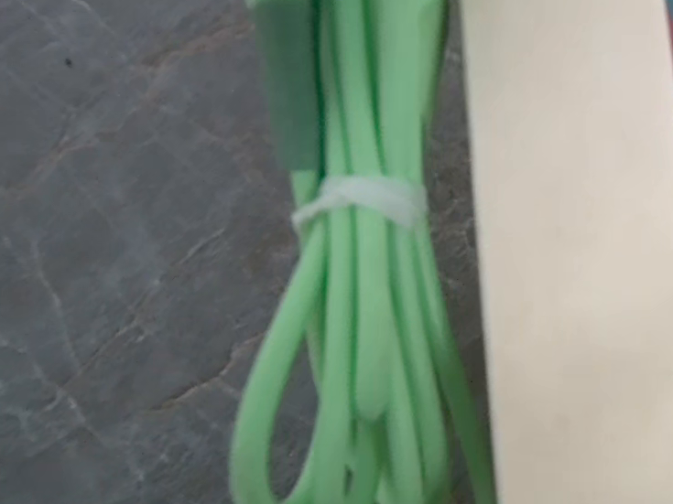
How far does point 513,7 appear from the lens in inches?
3.28

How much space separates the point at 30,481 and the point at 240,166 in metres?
0.064

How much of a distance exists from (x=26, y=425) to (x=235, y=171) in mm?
56

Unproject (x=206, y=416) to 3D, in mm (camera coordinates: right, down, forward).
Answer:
(-22, 29, 125)

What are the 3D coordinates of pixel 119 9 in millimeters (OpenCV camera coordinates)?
(-40, -45, 149)

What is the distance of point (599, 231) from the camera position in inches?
2.86

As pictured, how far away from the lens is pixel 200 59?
0.467ft

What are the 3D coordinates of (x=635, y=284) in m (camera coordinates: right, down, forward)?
(0.036, 0.004, 0.069)

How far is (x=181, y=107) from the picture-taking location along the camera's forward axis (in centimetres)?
14.1

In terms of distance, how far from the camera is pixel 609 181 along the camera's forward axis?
74mm

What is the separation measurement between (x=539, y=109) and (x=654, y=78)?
16 millimetres

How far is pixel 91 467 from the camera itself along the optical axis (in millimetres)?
128

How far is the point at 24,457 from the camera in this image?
0.131 metres

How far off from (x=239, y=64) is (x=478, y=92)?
70mm

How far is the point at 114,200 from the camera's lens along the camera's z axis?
0.139 meters

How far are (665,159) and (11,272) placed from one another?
0.393 feet

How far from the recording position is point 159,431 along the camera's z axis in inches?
4.97
